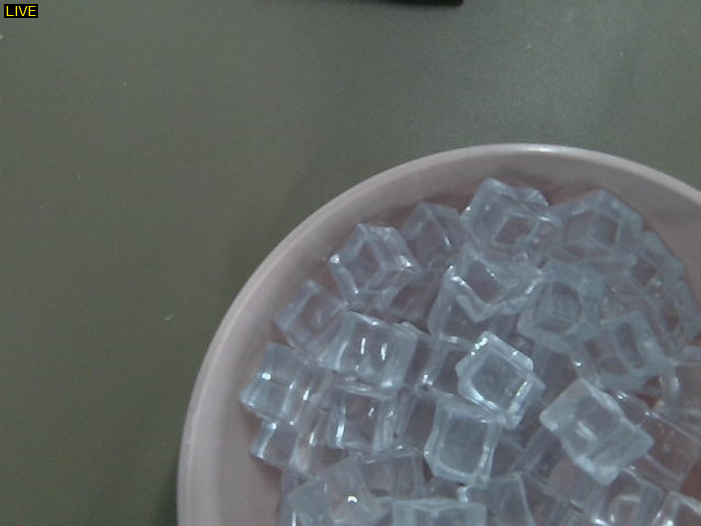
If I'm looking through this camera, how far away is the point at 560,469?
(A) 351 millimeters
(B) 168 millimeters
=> B
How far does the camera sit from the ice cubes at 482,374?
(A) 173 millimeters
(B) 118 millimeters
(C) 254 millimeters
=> A
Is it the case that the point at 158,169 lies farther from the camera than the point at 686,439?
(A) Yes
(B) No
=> A
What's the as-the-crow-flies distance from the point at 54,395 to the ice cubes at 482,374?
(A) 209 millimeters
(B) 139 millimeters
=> A
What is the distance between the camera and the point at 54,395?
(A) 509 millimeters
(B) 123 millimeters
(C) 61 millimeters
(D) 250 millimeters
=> D
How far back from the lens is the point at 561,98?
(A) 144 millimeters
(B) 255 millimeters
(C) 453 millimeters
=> B
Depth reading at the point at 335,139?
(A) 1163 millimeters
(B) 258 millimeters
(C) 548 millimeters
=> B
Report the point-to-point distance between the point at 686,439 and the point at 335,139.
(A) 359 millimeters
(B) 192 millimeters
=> B
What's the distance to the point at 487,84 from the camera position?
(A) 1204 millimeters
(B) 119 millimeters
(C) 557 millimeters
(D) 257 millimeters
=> D
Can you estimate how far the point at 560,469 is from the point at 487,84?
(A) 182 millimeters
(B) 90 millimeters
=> A
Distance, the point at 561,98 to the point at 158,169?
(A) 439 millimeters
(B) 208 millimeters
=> B
